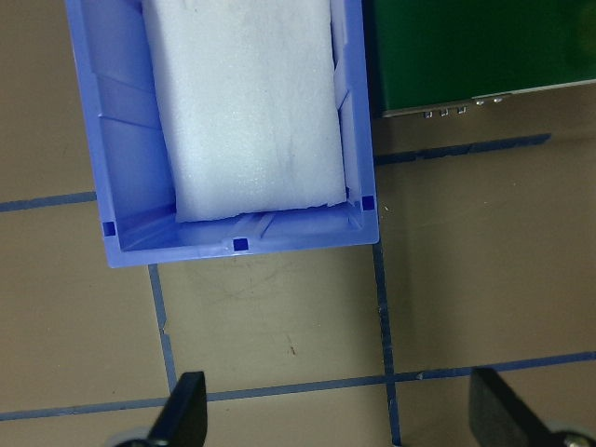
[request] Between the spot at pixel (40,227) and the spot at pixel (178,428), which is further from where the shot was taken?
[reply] spot at pixel (40,227)
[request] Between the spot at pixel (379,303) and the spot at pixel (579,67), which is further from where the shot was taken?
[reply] spot at pixel (379,303)
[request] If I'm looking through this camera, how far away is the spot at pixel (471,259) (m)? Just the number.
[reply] 0.453
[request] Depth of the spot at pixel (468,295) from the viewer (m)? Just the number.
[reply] 0.459
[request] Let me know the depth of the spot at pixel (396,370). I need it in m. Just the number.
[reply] 0.473
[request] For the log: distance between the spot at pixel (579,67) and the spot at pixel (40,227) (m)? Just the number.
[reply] 0.536
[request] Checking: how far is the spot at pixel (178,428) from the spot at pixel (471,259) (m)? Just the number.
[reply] 0.399
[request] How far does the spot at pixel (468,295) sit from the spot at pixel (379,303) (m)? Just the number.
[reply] 0.095
